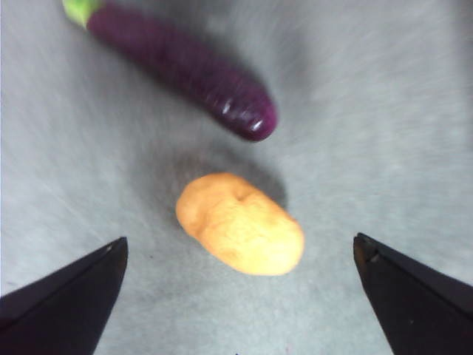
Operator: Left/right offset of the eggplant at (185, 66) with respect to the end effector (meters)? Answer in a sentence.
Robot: The horizontal offset in the image from the tool tip to the eggplant at (185, 66) is 0.038 m left.
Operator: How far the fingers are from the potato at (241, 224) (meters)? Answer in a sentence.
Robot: The separation between the fingertips and the potato at (241, 224) measures 0.081 m.
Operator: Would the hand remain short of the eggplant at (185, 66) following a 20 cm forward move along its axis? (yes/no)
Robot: No.
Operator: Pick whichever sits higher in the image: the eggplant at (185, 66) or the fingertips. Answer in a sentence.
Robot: In the image, the eggplant at (185, 66) appears higher than the fingertips.
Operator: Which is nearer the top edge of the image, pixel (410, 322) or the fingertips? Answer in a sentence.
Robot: The fingertips are closer to the top edge than pixel (410, 322).
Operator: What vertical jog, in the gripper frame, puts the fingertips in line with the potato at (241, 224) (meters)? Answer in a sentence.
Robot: For the arm to point straight at the potato at (241, 224), its up/down shift in the end effector's frame is 0.031 m down.
